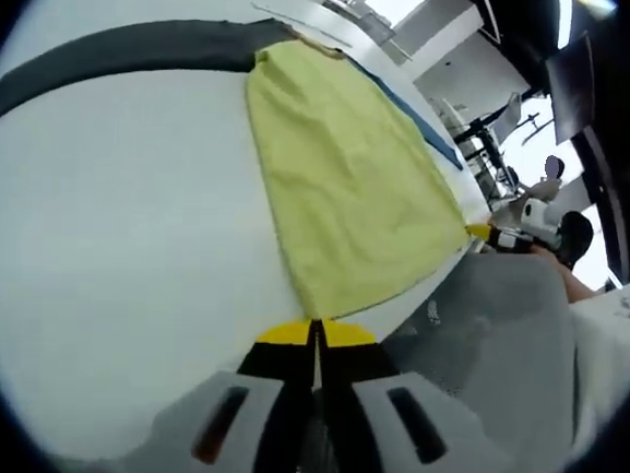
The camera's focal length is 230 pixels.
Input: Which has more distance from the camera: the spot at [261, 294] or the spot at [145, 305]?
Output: The spot at [261, 294]
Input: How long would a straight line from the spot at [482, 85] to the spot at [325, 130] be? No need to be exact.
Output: 208in
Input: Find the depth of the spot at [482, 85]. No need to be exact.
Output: 117in
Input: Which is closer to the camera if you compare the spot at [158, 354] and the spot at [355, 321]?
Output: The spot at [158, 354]
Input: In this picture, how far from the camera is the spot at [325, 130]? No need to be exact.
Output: 8in
